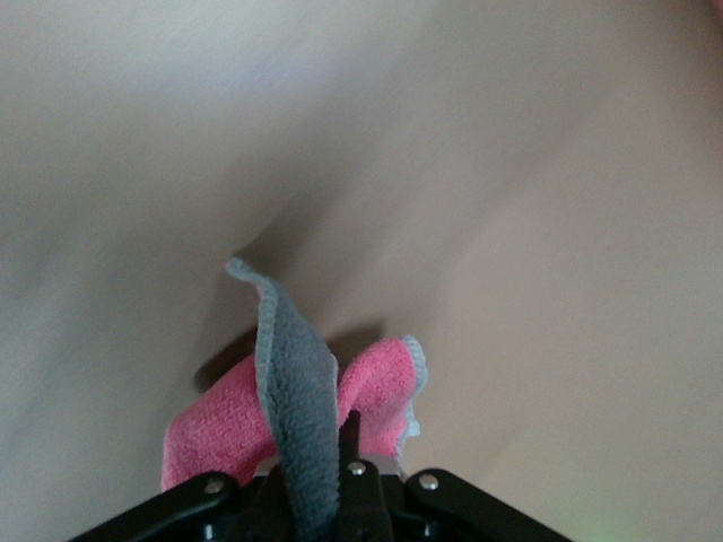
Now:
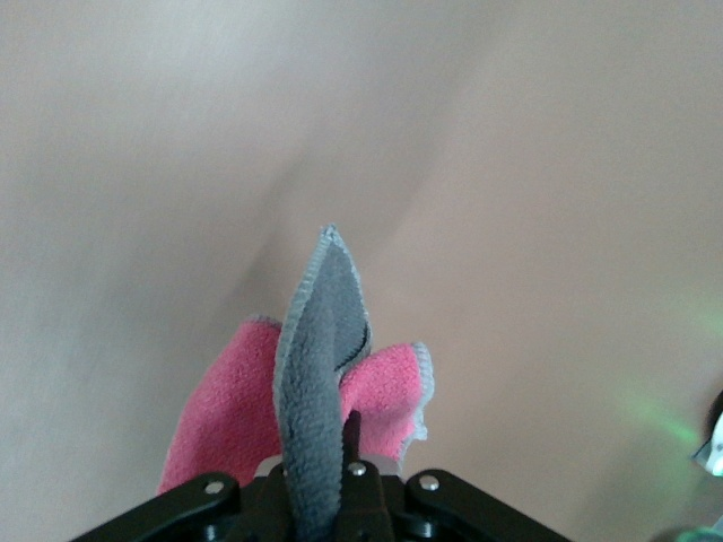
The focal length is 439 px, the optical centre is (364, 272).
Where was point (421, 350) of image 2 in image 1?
moved
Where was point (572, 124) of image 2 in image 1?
hidden
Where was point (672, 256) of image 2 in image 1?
out of view
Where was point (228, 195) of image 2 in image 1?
out of view
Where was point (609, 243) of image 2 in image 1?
out of view
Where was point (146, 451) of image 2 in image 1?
out of view
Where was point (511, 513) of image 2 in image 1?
on the gripper
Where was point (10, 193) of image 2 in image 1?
out of view
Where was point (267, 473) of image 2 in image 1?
on the gripper
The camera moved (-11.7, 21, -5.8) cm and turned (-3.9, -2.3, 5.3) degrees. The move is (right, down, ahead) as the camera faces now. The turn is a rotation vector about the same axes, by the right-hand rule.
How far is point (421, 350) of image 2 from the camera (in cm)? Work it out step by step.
Same point in image 1: it moved, so can't triangulate
Depth ~ 17.3 cm
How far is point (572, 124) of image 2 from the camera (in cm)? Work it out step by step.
Same point in image 1: hidden, so can't triangulate
Depth ~ 30.2 cm
